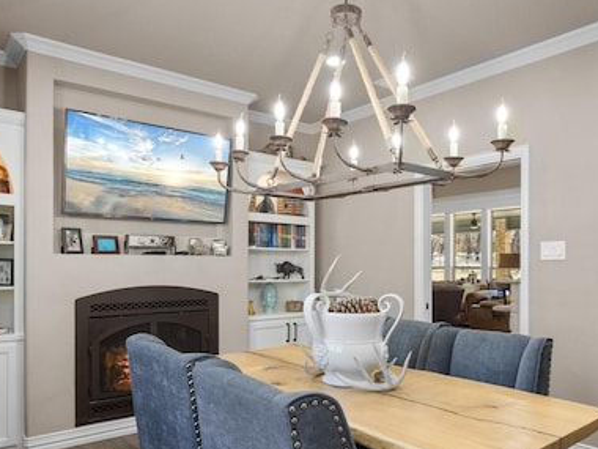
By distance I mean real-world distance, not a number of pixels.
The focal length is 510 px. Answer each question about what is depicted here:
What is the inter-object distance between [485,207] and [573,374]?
17.7 ft

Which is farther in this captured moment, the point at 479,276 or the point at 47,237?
the point at 479,276

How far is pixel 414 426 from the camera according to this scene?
1.41 metres

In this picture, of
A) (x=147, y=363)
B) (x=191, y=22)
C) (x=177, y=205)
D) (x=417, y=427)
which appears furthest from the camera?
(x=177, y=205)

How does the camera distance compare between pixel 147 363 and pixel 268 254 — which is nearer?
pixel 147 363

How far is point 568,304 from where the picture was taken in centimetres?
305

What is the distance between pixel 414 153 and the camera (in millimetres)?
4206

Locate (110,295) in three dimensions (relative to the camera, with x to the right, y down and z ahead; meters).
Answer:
(-1.33, 0.52, 3.77)

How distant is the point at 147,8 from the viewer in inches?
123

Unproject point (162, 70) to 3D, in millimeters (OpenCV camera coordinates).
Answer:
(-996, -1137, 4043)

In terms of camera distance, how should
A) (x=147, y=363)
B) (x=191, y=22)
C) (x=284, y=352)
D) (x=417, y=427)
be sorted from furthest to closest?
(x=191, y=22), (x=284, y=352), (x=147, y=363), (x=417, y=427)

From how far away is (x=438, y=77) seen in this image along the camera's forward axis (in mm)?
3926

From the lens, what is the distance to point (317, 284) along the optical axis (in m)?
5.16

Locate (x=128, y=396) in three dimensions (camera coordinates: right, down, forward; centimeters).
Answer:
(-126, 129, 384)

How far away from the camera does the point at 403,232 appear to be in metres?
4.24

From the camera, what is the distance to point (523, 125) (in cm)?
341

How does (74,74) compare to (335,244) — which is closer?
(74,74)

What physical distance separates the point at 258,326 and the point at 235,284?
1.49ft

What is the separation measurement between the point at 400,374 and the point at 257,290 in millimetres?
3054

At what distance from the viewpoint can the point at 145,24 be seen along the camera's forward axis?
3317mm

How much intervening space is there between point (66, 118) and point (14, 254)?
38.3 inches

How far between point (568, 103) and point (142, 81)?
3.03 m

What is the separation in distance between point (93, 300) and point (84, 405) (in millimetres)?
736
